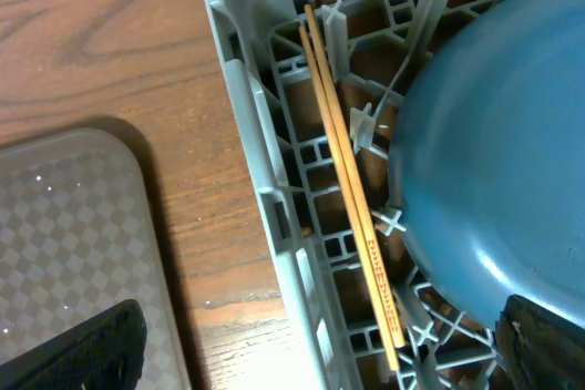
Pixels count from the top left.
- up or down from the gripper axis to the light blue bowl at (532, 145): Up.
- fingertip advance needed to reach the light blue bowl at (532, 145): 8.1 cm.
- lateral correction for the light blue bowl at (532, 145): Right.
